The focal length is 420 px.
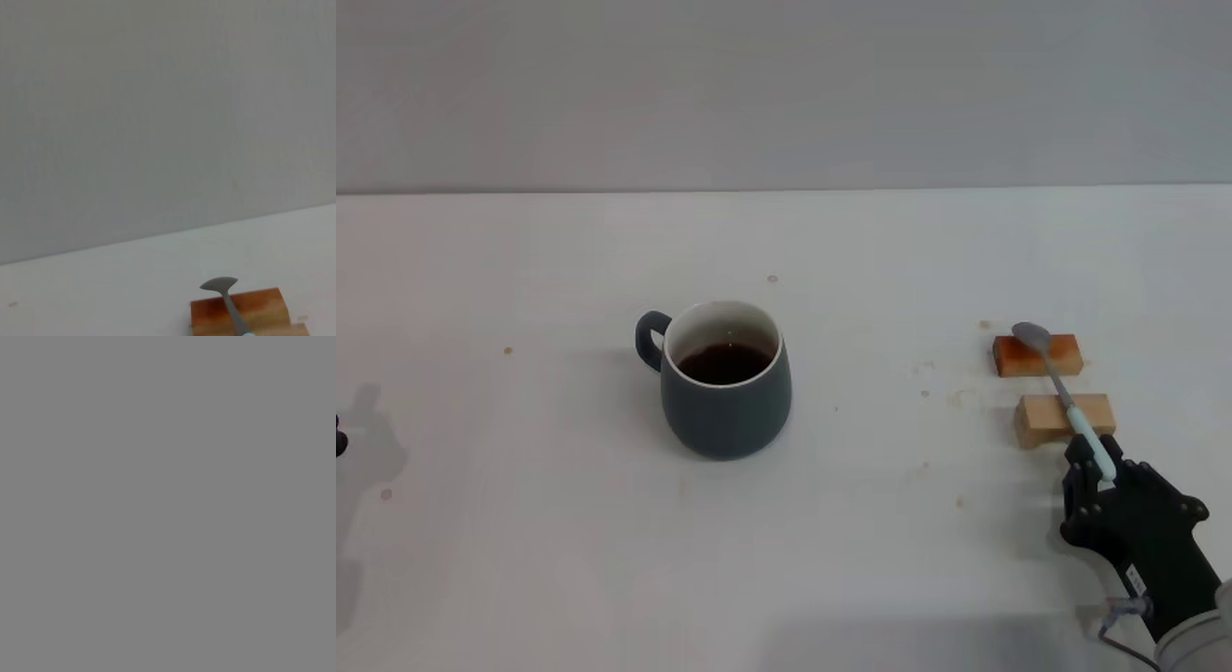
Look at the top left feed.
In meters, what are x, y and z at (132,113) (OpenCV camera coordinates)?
(-0.037, -0.057, 0.440)

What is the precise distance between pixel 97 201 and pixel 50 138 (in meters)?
0.087

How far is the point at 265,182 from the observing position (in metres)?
0.458

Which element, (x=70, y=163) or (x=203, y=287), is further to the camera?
(x=70, y=163)

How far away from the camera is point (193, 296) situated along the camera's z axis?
1.087 ft

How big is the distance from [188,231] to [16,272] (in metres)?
0.197

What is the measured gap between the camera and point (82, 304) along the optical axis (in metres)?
0.360

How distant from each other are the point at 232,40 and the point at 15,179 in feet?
0.907

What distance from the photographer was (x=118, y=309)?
0.337m

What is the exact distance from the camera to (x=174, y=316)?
0.309m

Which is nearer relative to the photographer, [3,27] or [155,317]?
[155,317]

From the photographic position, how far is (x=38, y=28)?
1.371 ft

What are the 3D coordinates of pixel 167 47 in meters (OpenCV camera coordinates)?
(0.000, -0.119, 0.417)

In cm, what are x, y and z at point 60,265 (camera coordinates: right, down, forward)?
(-11.6, 10.6, 46.0)

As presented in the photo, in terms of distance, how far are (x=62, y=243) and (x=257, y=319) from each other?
29.3 centimetres

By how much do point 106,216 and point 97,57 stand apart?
6.85 inches

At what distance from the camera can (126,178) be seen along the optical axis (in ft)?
1.522

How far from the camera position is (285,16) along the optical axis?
40.5cm

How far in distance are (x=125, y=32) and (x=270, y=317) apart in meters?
0.290

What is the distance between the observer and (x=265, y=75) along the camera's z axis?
42.3 centimetres

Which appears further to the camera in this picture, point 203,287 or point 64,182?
point 64,182
